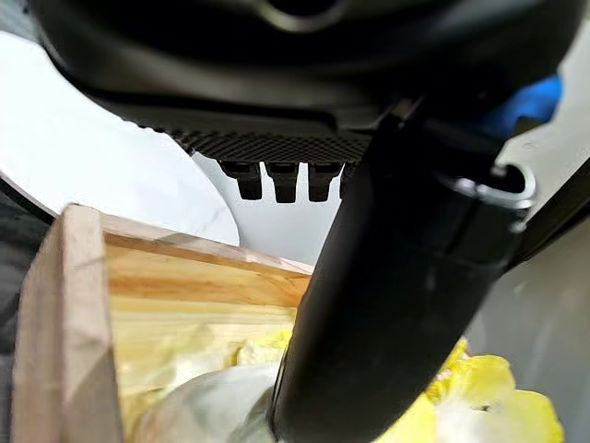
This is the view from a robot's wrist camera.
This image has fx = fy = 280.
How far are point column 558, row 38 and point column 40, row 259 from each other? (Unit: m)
0.211 metres.

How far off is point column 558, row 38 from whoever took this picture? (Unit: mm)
42 millimetres.

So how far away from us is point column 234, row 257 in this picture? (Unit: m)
0.219 metres.

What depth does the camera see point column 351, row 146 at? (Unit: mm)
67 millimetres.

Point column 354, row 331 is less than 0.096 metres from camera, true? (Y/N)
Y.

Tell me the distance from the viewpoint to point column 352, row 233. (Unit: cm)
5.3 centimetres.

